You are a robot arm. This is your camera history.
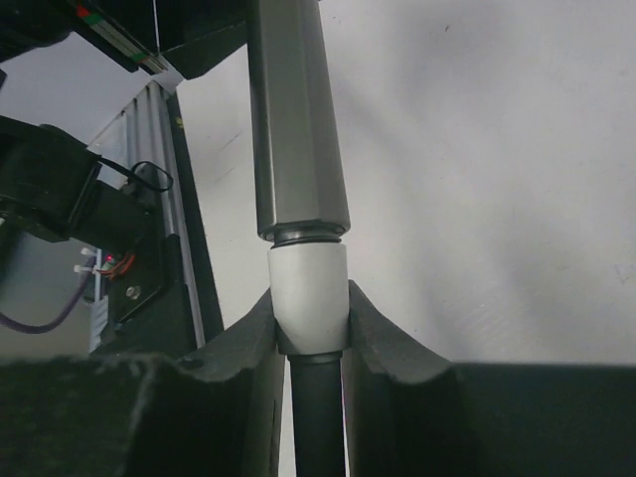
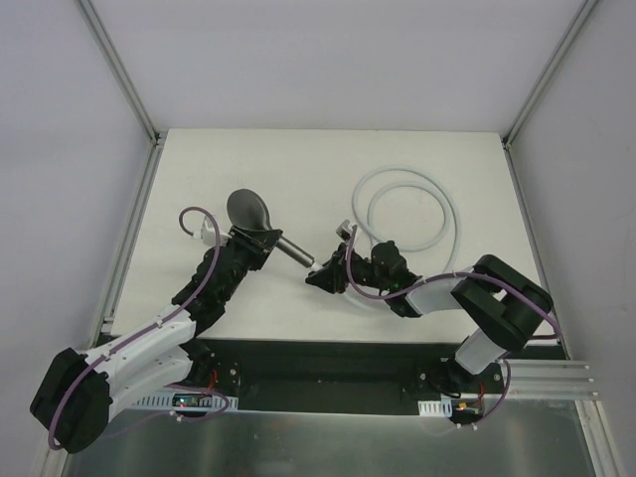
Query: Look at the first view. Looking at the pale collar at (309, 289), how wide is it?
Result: around 0.8 inches
